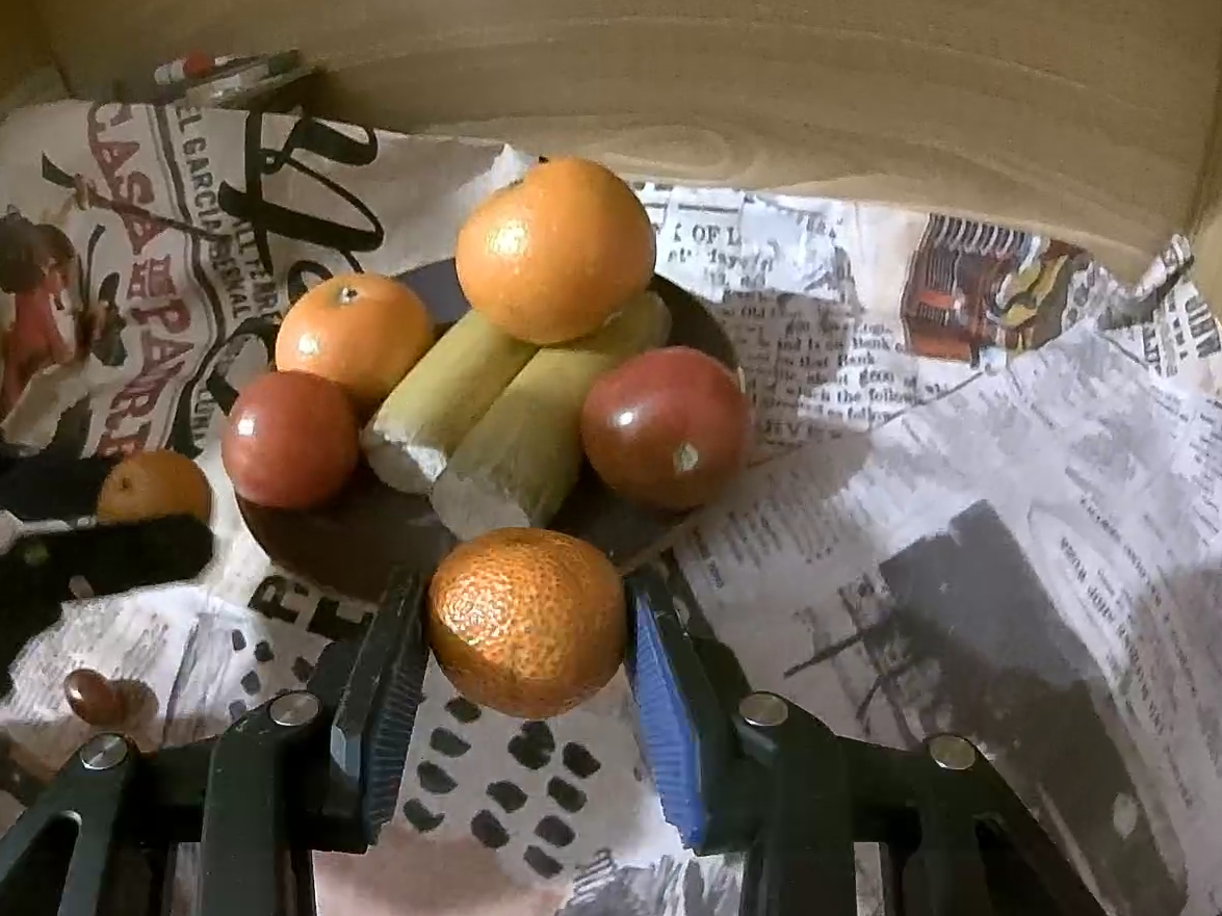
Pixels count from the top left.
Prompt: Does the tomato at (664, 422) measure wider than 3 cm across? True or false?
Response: True.

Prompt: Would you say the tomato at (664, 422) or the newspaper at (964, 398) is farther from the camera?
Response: newspaper

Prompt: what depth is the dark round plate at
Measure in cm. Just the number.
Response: 20.3

